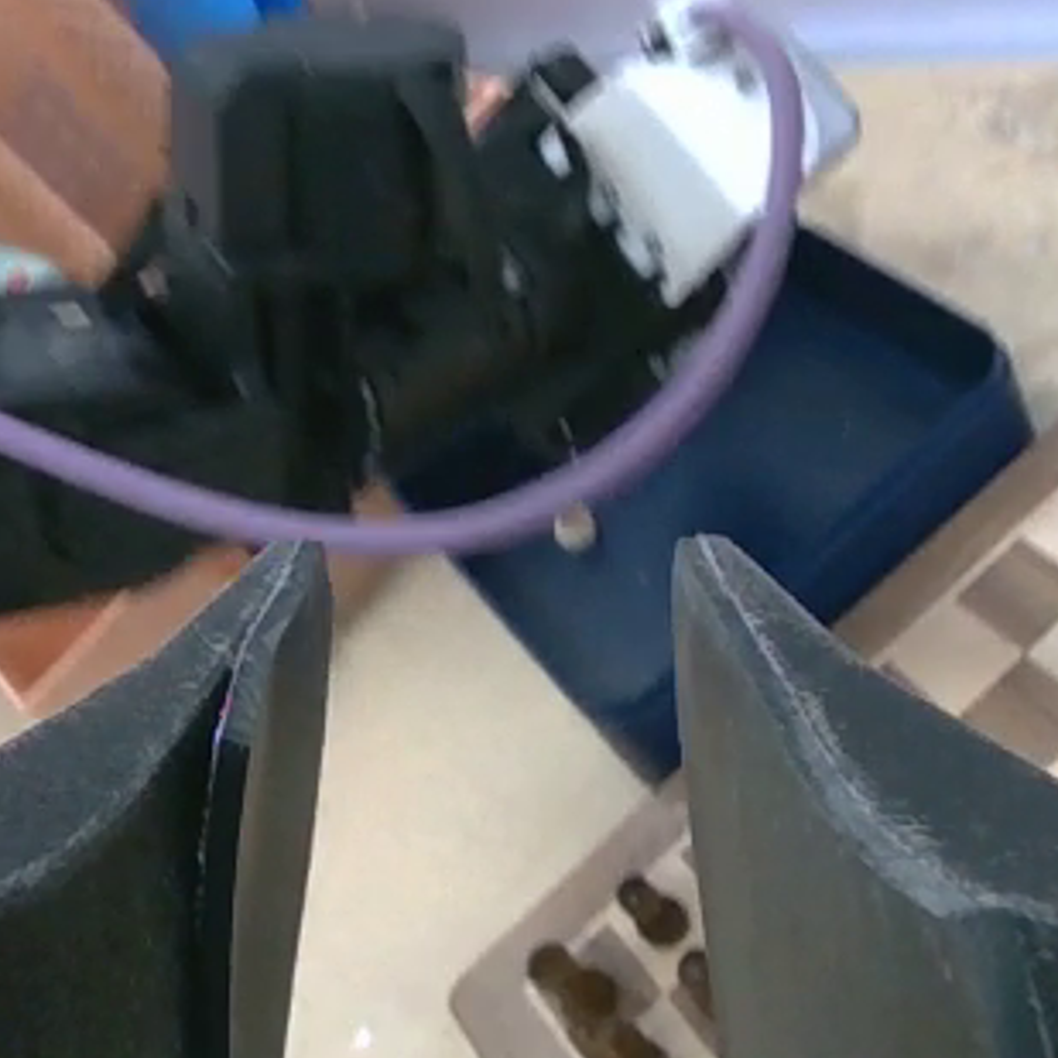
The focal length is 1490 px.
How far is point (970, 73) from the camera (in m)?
0.66
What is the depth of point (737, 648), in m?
0.11
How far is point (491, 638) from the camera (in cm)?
58.3
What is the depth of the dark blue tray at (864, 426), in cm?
54.1
